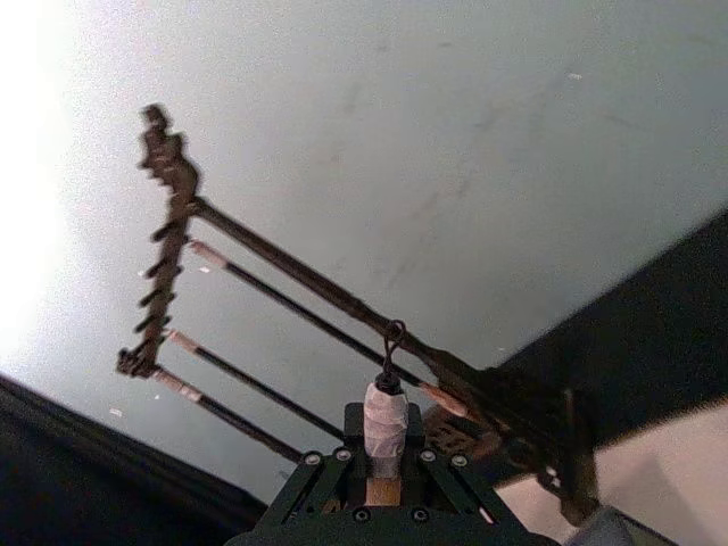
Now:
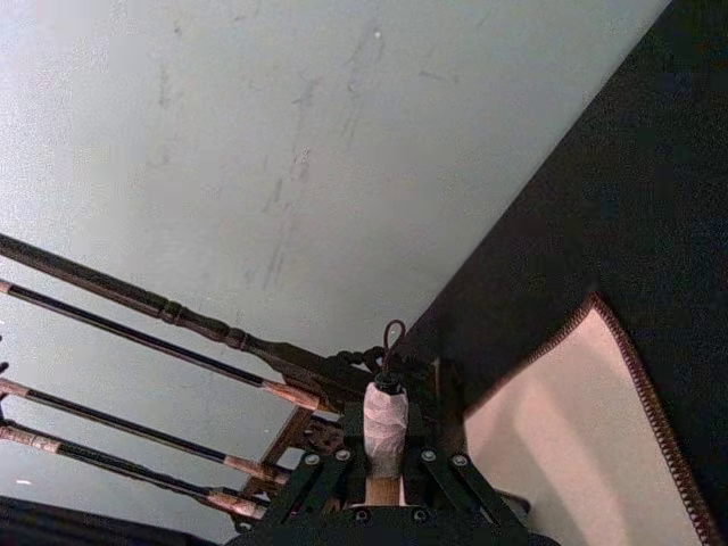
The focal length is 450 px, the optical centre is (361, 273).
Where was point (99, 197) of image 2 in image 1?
[263, 182]
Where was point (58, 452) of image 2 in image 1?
[199, 402]
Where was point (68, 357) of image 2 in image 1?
[189, 316]
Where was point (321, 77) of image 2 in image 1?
[506, 107]
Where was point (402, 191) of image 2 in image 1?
[553, 221]
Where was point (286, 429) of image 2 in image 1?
hidden
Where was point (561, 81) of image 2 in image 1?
out of view
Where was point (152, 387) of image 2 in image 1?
[256, 356]
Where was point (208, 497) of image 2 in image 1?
hidden
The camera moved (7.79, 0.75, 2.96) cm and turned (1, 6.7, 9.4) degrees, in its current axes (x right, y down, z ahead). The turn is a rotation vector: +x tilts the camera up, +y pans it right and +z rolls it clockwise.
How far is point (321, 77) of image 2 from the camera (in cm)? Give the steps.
Match in image 1: (506, 107)
Lens distortion: small
Without the rotation = (506, 107) rotated by (-1, -6.7, -9.4) degrees = (422, 104)
Parallax in x = 422 - 321 = 101 px
Pixels from centre = 422 - 361 = 61 px
Depth = (focal length · move right - pixels from centre · move ahead) / parallax = (450 · 7.79 - 61 · 2.96) / 101 = (3505.5 - 180.56) / 101 = 3324.94 / 101 = 32.9 cm
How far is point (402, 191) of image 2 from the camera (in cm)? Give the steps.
Match in image 1: (553, 221)
Lens distortion: small
Without the rotation = (553, 221) rotated by (-1, -6.7, -9.4) degrees = (484, 206)
Parallax in x = 484 - 402 = 82 px
Pixels from centre = 484 - 361 = 123 px
Depth = (focal length · move right - pixels from centre · move ahead) / parallax = (450 · 7.79 - 123 · 2.96) / 82 = (3505.5 - 364.08) / 82 = 3141.42 / 82 = 38.3 cm
